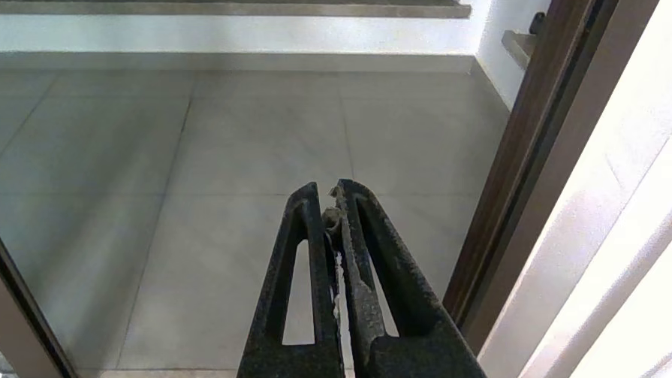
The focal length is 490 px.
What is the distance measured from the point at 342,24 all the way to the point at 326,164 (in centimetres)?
76.2

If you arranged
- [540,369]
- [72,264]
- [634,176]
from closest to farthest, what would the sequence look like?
[634,176], [540,369], [72,264]

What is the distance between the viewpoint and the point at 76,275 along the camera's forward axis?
3.783ft

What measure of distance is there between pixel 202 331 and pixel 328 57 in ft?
3.944

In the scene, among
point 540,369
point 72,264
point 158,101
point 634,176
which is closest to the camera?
point 634,176

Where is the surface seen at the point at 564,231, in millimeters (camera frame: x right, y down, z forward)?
(288, 54, 638)

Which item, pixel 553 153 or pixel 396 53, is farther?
pixel 396 53

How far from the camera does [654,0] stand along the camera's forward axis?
1.468ft

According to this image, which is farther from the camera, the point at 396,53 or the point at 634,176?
the point at 396,53

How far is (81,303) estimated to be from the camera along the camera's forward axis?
110.1 centimetres

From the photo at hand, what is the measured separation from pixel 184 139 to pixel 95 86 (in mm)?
484

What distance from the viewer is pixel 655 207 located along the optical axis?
50.6 centimetres

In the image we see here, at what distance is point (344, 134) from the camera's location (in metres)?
1.561

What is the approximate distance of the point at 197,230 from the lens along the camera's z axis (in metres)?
1.266

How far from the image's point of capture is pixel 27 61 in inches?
70.32

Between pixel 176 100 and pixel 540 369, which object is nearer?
pixel 540 369

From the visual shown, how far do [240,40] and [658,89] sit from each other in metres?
1.717

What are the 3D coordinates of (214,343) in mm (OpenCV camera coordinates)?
(-275, 348, 1058)

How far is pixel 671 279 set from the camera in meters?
0.513

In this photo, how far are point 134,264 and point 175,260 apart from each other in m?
0.105

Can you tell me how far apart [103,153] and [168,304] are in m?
0.611

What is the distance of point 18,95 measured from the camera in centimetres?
165.3

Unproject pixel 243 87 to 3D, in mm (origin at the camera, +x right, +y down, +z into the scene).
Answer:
(-330, -360, 1716)
